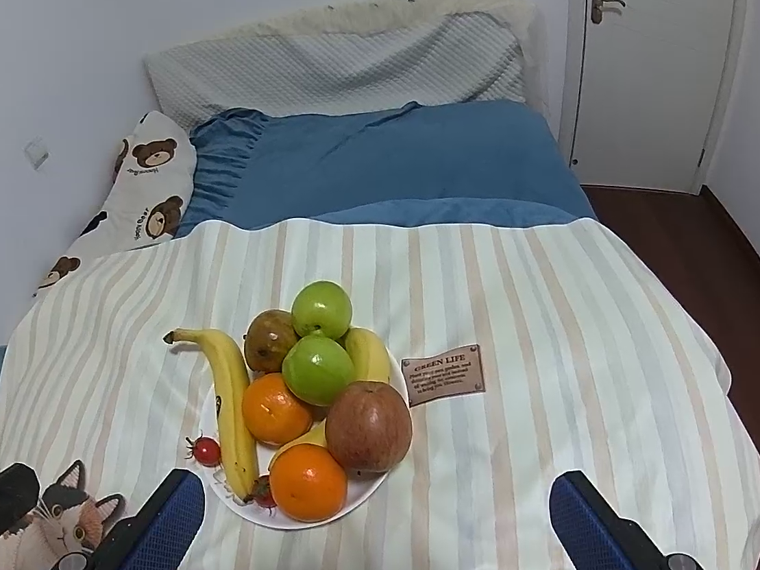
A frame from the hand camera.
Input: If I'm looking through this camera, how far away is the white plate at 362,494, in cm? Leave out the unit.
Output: 33.7
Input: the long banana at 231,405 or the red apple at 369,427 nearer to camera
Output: red apple
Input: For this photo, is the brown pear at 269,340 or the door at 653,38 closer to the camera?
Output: brown pear
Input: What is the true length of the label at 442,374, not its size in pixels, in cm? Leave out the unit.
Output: 7.2
